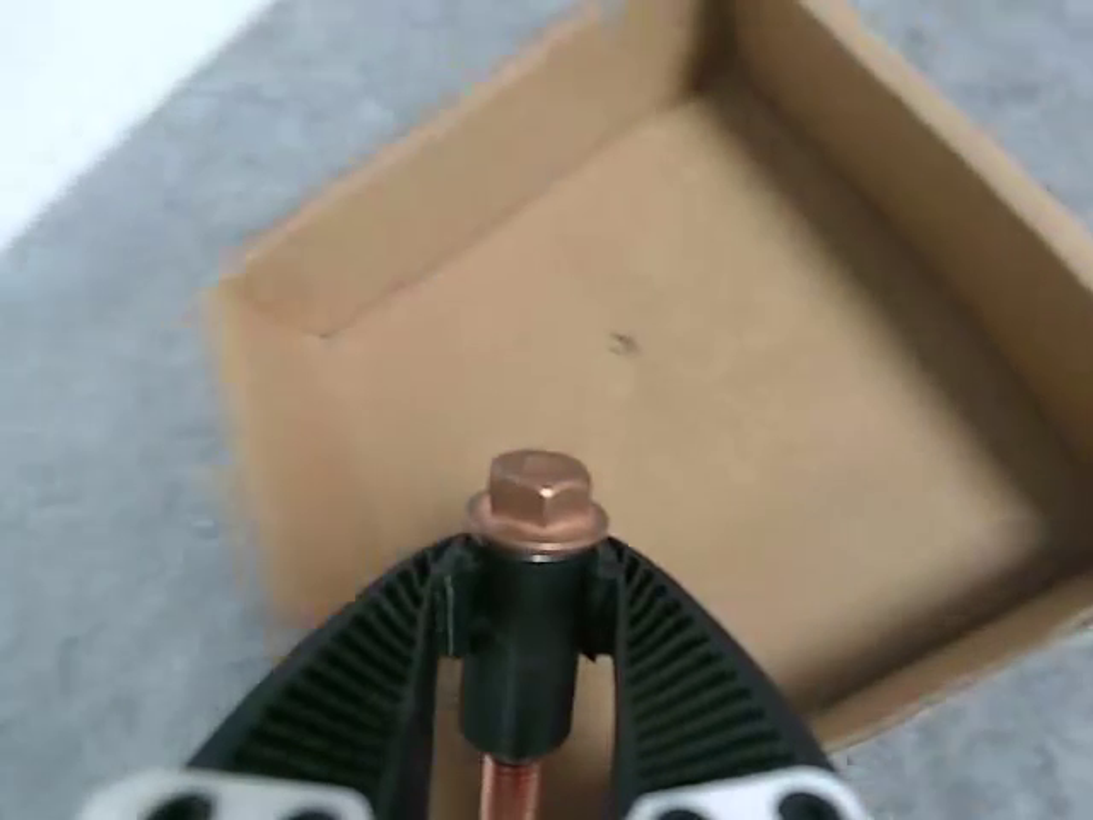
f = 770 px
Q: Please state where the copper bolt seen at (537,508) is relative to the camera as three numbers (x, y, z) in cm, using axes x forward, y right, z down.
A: 11.6, -0.4, 1.5
